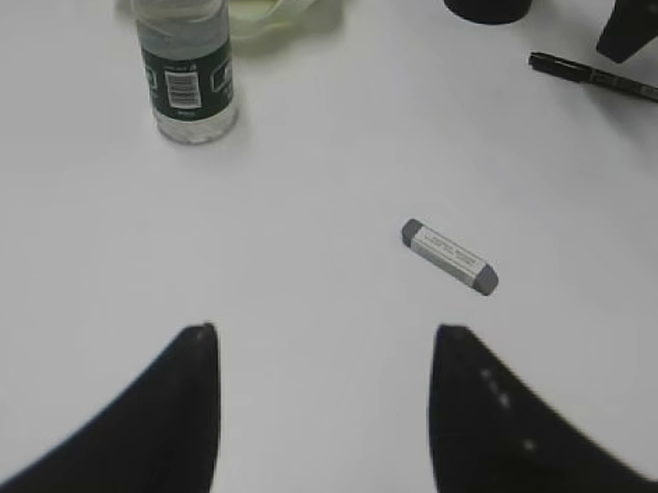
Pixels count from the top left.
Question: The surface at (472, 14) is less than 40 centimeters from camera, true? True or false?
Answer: false

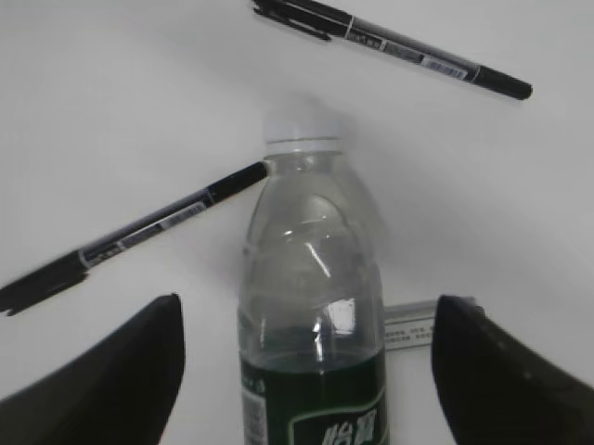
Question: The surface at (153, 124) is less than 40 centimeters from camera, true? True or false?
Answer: true

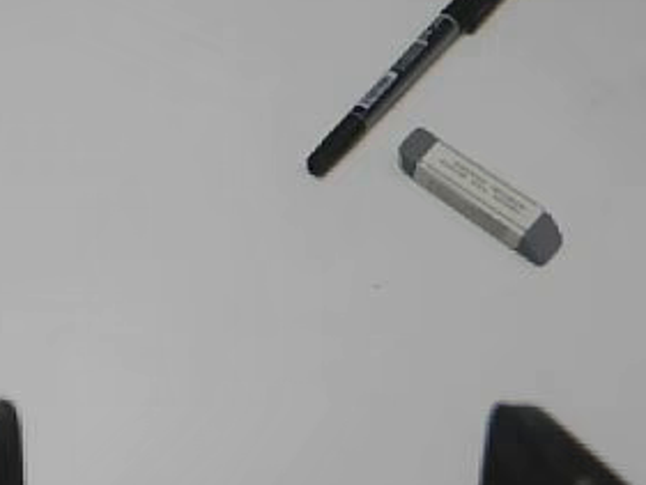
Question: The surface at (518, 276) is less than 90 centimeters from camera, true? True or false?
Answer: true

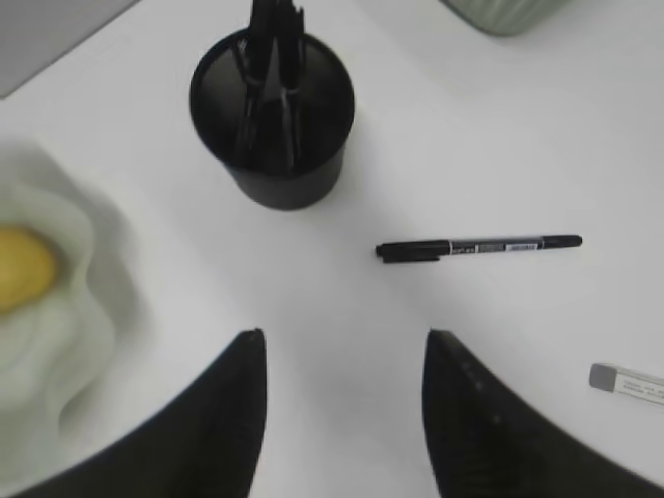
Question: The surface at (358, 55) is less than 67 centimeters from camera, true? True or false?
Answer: true

